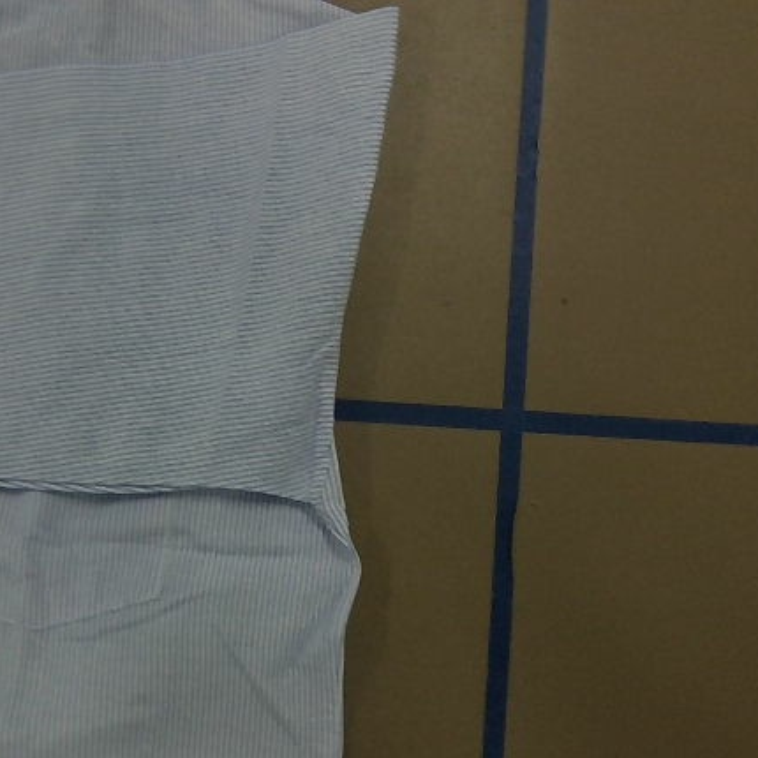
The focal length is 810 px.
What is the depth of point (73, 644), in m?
0.35
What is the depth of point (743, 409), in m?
0.37
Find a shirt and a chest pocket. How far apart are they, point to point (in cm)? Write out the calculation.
Shirt: pixel (52, 231), depth: about 35.8 cm
Chest pocket: pixel (36, 561), depth: about 34.8 cm
Gap across the image: about 14.3 cm
Depth gap = 35.8 - 34.8 = 1.0 cm
Distance = sqrt(gap across the image^2 + depth gap^2) = sqrt(14.3^2 + 1.0^2) = 14.3 cm
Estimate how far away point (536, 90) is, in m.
0.38
